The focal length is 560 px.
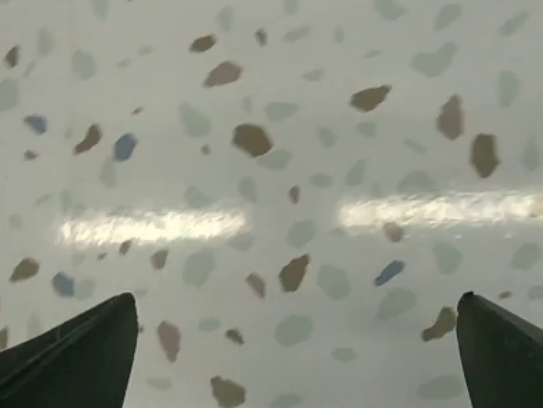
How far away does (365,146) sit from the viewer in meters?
0.268

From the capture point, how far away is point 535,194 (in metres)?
0.245

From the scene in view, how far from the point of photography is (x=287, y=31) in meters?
0.285

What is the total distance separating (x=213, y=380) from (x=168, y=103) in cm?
14.5

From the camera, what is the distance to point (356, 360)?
0.846ft

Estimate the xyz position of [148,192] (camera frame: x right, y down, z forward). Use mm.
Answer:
(-64, -6, 295)

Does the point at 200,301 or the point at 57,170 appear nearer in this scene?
the point at 200,301

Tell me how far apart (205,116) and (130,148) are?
4.5cm

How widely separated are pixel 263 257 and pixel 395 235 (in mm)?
66

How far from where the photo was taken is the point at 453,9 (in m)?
0.264

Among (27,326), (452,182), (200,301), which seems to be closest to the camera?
(452,182)

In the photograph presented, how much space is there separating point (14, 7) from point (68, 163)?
0.098 m

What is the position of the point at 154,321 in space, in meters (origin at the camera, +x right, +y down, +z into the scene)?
(-0.060, 0.061, 0.287)

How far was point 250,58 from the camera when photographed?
0.289 metres

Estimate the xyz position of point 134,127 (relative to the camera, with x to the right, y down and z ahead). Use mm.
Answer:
(-72, -40, 302)

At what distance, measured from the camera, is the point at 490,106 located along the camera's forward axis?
0.837ft

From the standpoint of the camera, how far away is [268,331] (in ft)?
0.888

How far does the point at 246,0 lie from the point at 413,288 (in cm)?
16.8

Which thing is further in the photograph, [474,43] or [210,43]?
[210,43]

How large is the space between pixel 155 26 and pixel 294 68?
81mm

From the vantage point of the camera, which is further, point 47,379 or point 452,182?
point 452,182

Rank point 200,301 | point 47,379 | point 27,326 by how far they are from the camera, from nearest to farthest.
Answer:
point 47,379, point 200,301, point 27,326

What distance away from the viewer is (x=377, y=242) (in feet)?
0.859
